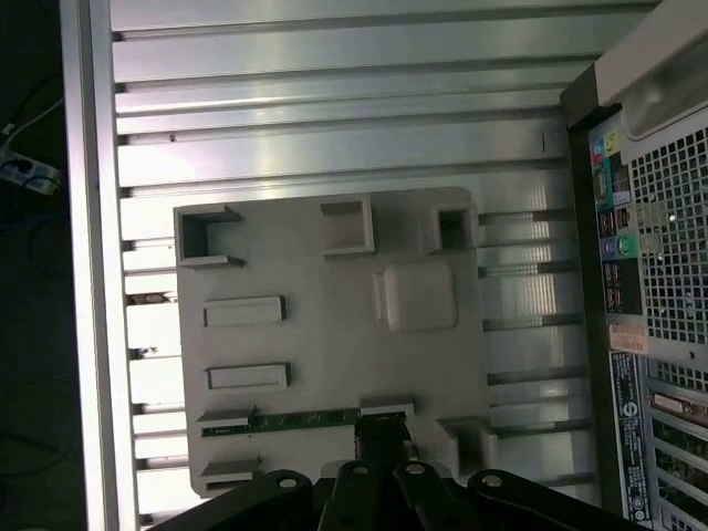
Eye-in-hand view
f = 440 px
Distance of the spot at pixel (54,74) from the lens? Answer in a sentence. It's about 1163 millimeters away.
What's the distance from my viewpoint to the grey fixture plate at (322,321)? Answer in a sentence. The depth is 315 millimeters.
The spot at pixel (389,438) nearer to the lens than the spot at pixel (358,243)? yes
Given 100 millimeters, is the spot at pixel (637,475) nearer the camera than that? no
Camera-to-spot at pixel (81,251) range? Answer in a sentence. The spot at pixel (81,251) sits about 320 millimeters away.
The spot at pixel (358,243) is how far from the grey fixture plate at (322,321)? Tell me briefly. approx 61 millimeters
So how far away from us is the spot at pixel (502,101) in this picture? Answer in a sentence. The camera is 333 millimeters from the spot at pixel (502,101).
